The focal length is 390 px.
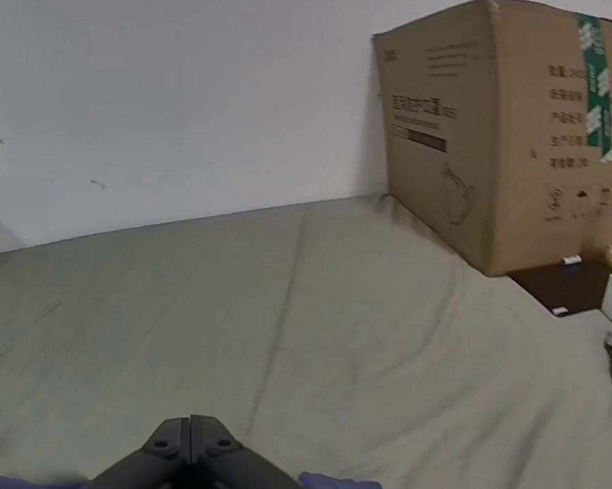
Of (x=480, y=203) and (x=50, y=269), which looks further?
(x=50, y=269)

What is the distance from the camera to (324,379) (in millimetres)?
484

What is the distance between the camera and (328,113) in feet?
3.773

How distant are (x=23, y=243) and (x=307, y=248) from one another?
1.013 m

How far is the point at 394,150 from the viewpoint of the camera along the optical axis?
1147 millimetres

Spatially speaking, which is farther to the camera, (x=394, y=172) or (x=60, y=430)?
(x=394, y=172)

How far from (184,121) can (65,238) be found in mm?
582

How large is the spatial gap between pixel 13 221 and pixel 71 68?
58.3cm

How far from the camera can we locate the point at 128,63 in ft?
3.216

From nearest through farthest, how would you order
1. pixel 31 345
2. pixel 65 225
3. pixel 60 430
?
pixel 60 430 < pixel 31 345 < pixel 65 225

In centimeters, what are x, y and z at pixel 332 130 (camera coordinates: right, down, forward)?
(9.4, -34.6, 117.2)

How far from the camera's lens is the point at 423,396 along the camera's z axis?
1.462 feet

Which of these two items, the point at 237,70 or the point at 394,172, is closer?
the point at 237,70

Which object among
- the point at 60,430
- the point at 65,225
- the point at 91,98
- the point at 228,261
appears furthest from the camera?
the point at 65,225

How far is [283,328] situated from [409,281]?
0.869 feet

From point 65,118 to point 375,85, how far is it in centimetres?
96.8

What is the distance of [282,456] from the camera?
37.1 cm

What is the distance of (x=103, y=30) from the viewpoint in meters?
0.925

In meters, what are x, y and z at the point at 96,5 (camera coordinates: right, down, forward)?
(-0.563, -0.736, 0.891)

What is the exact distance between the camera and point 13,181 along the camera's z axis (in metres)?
1.021

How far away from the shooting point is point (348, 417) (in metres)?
0.422

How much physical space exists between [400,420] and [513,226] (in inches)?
17.80

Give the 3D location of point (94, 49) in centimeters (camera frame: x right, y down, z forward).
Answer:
(-59.1, -60.7, 94.0)
